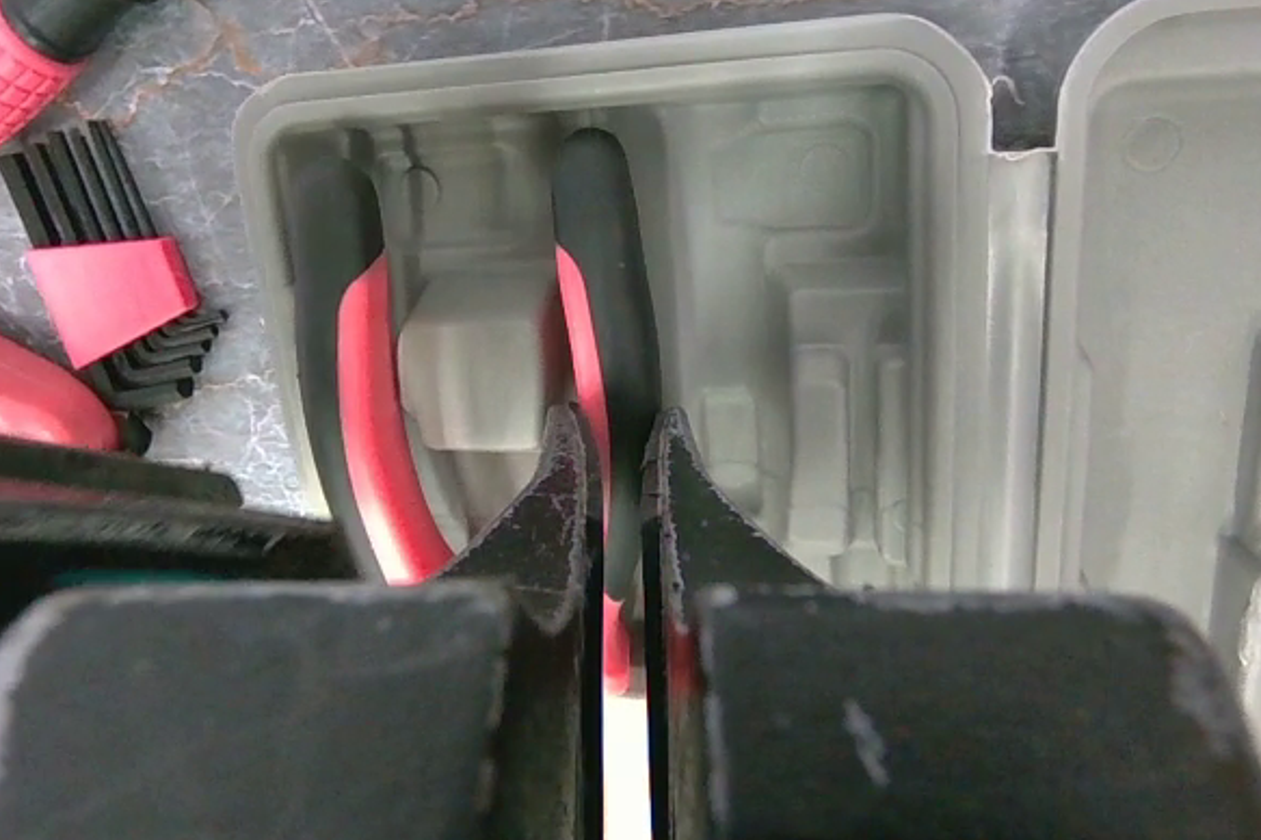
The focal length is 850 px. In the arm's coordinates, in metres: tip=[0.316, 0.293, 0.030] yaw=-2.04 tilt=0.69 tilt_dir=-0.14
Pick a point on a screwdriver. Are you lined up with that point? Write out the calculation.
Screwdriver: pixel (24, 35)
Going straight down, the gripper lands at: (649, 400)
Offset right in the picture ≈ -0.115 m
Offset up in the picture ≈ 0.070 m
Picture right, in the arm's axes = (cos(yaw), sin(yaw)) = (cos(-2.04), sin(-2.04)) = (-0.452, -0.892)
Picture up, in the arm's axes = (-sin(yaw), cos(yaw)) = (0.892, -0.452)
Move = offset right · picture right + offset up · picture up = -0.115 · (-0.452, -0.892) + 0.070 · (0.892, -0.452) = (0.114, 0.071) m
Target = tip + move = (0.316, 0.293) + (0.114, 0.071) = (0.430, 0.364) m
Distance to move = √(0.114² + 0.071²) = 0.134 m
Lined up (within 0.02 m)? 0.134 ≥ 0.02, so no
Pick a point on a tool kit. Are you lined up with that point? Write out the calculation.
Tool kit: pixel (933, 412)
Going straight down, the gripper lands at: (649, 400)
Offset right in the picture ≈ 0.051 m
Offset up in the picture ≈ 0.008 m
Picture right, in the arm's axes = (cos(yaw), sin(yaw)) = (cos(-2.04), sin(-2.04)) = (-0.452, -0.892)
Picture up, in the arm's axes = (-sin(yaw), cos(yaw)) = (0.892, -0.452)
Move = offset right · picture right + offset up · picture up = 0.051 · (-0.452, -0.892) + 0.008 · (0.892, -0.452) = (-0.016, -0.049) m
Target = tip + move = (0.316, 0.293) + (-0.016, -0.049) = (0.300, 0.244) m
Distance to move = √((-0.016)² + (-0.049)²) = 0.052 m
Lined up (within 0.02 m)? 0.052 ≥ 0.02, so no
